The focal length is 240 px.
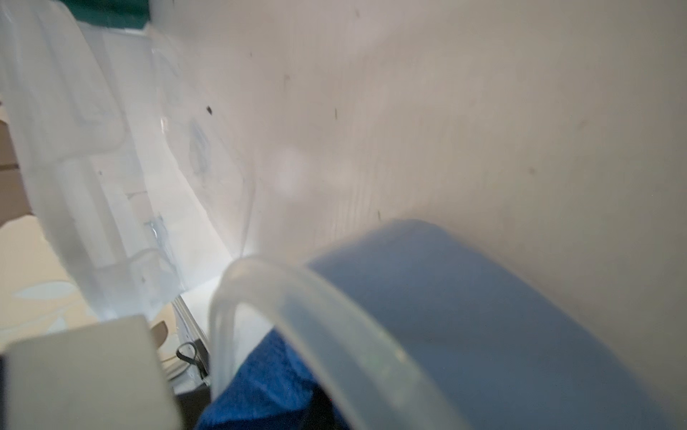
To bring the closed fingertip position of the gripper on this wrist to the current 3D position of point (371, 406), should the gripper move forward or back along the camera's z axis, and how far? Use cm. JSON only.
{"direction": "back", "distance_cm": 3.3}

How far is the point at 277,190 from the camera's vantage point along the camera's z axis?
0.117m

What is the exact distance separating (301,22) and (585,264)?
0.101m

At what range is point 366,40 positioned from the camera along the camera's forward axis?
6.8 centimetres

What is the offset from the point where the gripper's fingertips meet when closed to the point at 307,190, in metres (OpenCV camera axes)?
(-0.018, -0.059, 0.007)

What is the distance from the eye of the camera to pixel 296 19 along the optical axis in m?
0.083

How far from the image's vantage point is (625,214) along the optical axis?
0.046 m

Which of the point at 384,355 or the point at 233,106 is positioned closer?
the point at 384,355

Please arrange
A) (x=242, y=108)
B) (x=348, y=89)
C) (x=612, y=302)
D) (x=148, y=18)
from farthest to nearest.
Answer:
(x=148, y=18) > (x=242, y=108) > (x=348, y=89) > (x=612, y=302)

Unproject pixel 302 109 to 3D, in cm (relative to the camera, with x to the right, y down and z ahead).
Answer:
(-1.7, -3.6, 9.2)

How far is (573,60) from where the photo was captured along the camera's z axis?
0.146 ft

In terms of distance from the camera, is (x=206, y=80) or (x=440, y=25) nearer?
(x=440, y=25)

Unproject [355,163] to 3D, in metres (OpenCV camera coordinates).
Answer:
(0.003, -0.015, 0.082)

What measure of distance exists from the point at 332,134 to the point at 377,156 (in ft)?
0.065

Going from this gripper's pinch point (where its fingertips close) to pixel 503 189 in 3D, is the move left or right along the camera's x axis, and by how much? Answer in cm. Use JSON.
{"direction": "right", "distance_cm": 3.6}

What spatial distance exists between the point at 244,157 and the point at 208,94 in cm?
4.4

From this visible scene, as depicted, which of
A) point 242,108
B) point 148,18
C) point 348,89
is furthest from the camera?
point 148,18

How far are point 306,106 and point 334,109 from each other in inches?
0.56

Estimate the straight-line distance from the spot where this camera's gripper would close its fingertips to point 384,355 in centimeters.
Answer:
3.5

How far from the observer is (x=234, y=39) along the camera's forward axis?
0.353ft

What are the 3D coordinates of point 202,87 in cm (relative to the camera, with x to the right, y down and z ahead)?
(-8.4, -6.7, 13.9)

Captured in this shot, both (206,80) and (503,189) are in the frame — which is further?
(206,80)

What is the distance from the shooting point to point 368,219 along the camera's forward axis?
3.36 inches

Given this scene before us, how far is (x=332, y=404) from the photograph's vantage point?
0.064 m

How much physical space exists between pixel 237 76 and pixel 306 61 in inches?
1.89

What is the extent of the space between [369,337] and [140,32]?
0.263 m

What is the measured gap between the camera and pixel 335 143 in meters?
0.086
